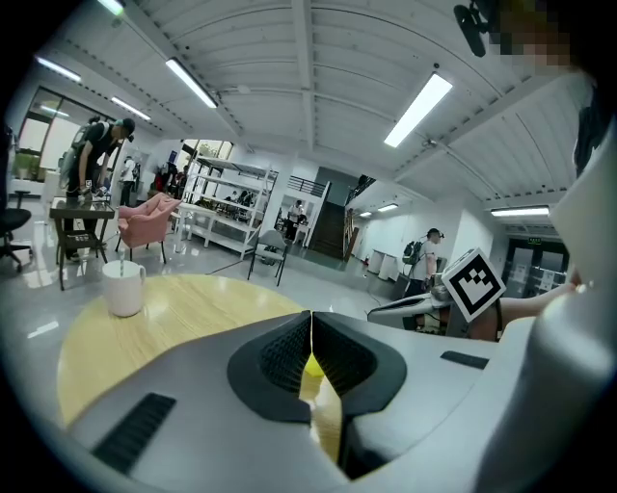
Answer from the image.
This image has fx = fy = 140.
**Depth of the surface at 294,130 from the viewer? (in feet) Leave out the unit.**
8.6

**Depth estimate for the surface at 375,251, please. (in feet) Leave out the unit.**
14.7

**The surface at 306,186 or the surface at 314,296: which one is nearer the camera?**
surface at 314,296

**How far is the surface at 339,111 beyond the surface at 423,301 as seen from the camera? (in feet) Leave out the unit.**
5.2

**I'd like to know the distance between the surface at 423,301 and the surface at 306,186. (in feet) Leave out the unit.**
14.9

**Depth to the surface at 287,269, please. (in feet) Leave out the unit.**
10.4

**From the surface at 314,296, how far is the surface at 339,111? (in feet) Leave out the unit.**
9.9

